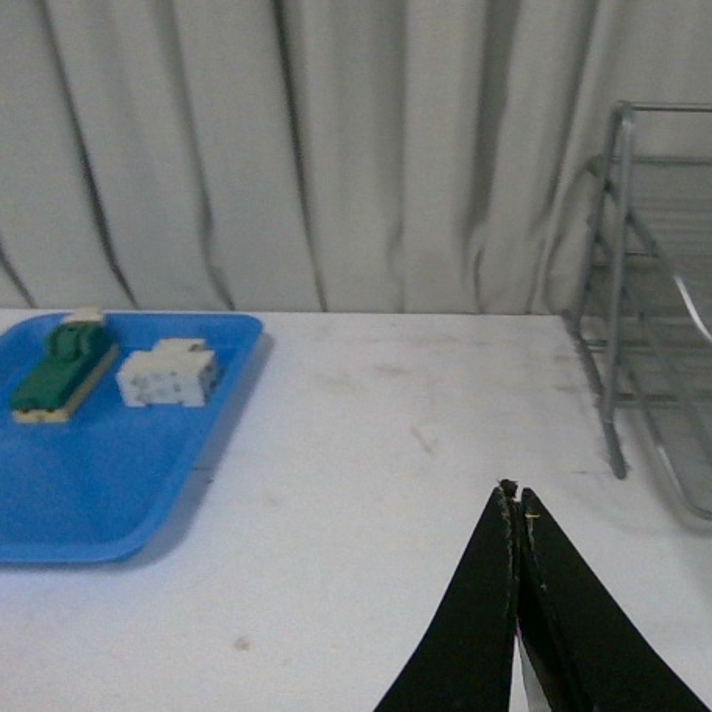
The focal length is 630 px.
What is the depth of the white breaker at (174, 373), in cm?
54.8
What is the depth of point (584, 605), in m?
0.07
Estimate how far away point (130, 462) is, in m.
0.51
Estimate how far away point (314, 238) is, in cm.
66.3
